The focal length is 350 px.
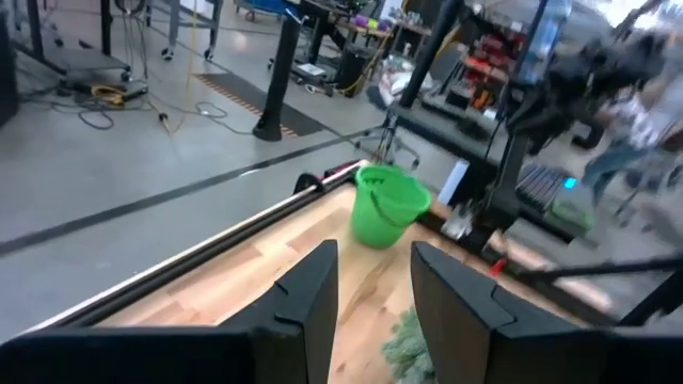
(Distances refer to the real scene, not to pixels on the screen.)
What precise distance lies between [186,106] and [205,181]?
1.121 meters

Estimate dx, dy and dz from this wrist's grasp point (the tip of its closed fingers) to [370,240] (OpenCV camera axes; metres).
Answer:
(0.046, 0.077, 0.628)

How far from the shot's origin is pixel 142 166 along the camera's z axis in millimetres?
2089

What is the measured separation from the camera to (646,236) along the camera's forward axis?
394.1cm

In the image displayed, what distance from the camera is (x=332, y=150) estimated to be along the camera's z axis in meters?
3.166

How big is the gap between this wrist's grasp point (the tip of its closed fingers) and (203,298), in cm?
48.2

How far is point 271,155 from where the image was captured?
2.746 metres

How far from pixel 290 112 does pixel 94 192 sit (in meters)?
2.129

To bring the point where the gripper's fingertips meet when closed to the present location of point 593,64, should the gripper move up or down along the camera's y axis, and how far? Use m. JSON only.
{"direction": "up", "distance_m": 0.233}

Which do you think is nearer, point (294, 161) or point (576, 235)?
point (576, 235)

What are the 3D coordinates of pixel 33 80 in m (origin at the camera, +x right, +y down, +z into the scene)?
(-2.233, -0.824, 2.456)

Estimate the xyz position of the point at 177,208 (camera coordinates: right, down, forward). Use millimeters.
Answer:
(-918, 73, 1894)

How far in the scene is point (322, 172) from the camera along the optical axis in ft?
9.134

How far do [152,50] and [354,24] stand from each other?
91.08 inches

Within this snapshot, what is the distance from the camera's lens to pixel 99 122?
2.330 meters

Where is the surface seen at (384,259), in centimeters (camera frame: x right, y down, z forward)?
(8.5, 13.7, 73.2)

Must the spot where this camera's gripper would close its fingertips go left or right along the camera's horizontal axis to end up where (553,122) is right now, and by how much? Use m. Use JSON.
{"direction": "right", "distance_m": 0.347}

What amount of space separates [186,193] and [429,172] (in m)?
2.272

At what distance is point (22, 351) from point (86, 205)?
6.856ft

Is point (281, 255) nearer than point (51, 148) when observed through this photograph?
Yes

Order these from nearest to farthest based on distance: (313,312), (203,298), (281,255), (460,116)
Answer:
(313,312), (203,298), (281,255), (460,116)

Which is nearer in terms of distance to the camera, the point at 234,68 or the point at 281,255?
the point at 281,255

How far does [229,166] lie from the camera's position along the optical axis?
2400mm

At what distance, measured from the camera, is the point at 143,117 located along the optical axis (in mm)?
2550

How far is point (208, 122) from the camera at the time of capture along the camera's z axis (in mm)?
2845

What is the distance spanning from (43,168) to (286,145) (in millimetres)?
1612

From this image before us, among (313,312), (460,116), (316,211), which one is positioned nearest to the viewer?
(313,312)
